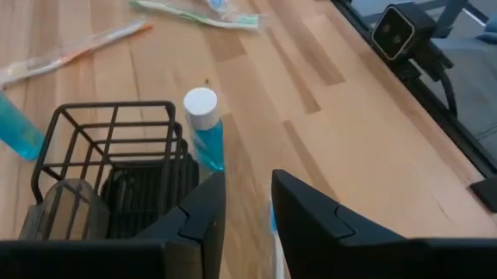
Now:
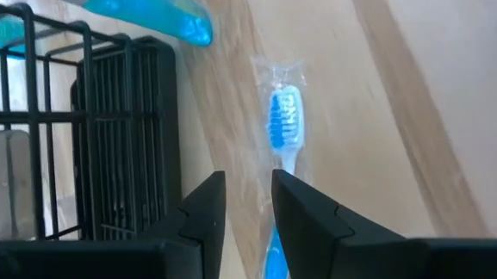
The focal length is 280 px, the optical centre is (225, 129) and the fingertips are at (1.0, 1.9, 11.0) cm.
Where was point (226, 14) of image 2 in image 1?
[234, 158]
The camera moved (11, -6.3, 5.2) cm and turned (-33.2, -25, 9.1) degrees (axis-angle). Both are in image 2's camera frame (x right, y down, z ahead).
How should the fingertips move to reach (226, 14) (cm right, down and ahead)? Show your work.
Match in image 1: (234, 158)
Lens distortion: small
Corrected for the turn = (234, 158) rotated by (33.2, 25, -9.1) degrees = (371, -41)
Shift in x = 371 - 226 = 145 px
Pixels from centre = 371 - 225 = 146 px
Depth = (focal length * move right - pixels from centre * move ahead) / shift = (280 * 11 - 146 * 5.2) / 145 = (3080 - 759.2) / 145 = 2320.8 / 145 = 16.0 cm
Right of the camera = (x - centre x) * depth / focal length = (226 - 225) * 16.0 / 280 = 0.1 cm
Down from the camera = (y - centre y) * depth / focal length = (14 - 129) * 16.0 / 280 = -6.6 cm
Offset = (right, down, depth) - fingertips = (0.1, -6.6, 16.0) - (1.0, 1.9, 11.0) = (-0.9, -8.5, 5.0) cm
Between the fingers? no
